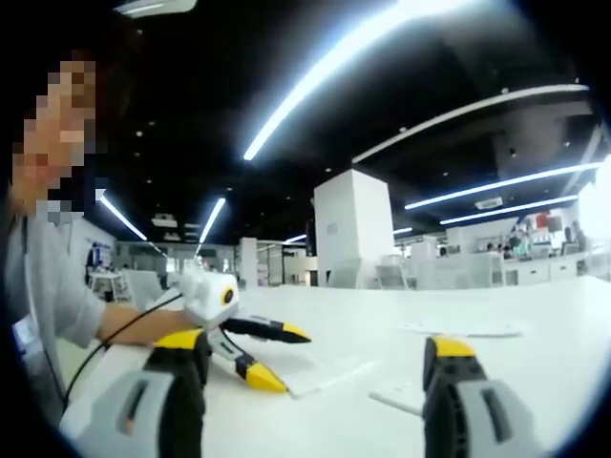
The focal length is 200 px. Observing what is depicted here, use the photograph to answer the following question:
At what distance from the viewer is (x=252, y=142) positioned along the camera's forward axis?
2397mm

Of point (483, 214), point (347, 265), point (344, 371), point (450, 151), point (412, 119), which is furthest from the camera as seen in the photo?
point (483, 214)

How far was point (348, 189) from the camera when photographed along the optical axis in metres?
3.079

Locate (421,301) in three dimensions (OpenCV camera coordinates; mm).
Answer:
(351, 198, 557)

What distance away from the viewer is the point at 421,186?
12.385 ft

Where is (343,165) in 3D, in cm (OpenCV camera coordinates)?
(53.2, -130.7, 327.5)

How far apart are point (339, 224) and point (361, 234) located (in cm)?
43.5

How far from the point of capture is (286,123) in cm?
230.9

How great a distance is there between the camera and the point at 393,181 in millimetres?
3673

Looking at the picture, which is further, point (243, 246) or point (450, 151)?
point (243, 246)

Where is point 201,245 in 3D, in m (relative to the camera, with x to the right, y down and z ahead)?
(-3.060, 0.134, 4.945)

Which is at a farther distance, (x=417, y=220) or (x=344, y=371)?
(x=417, y=220)

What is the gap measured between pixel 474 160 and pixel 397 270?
2861mm

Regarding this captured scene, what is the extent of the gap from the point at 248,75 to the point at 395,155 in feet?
8.281

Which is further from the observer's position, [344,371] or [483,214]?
[483,214]

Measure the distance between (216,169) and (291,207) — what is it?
2059mm

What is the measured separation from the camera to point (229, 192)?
3786 millimetres

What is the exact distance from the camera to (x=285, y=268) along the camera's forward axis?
4.897 m

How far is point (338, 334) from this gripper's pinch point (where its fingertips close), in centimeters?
28.5

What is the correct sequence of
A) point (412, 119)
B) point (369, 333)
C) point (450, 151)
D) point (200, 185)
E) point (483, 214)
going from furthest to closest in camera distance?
point (483, 214), point (200, 185), point (450, 151), point (412, 119), point (369, 333)

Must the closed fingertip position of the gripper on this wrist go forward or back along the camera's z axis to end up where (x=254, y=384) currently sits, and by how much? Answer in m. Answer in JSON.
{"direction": "forward", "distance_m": 0.050}

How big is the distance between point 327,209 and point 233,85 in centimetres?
244.6

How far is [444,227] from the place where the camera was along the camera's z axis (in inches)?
190.72

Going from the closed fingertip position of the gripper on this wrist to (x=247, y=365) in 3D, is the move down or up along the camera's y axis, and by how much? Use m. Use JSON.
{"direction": "down", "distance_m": 0.085}

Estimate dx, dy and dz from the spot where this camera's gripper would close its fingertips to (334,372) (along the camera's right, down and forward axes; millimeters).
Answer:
(17, 113, 87)

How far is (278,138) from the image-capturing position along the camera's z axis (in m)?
2.592

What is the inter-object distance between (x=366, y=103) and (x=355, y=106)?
0.140m
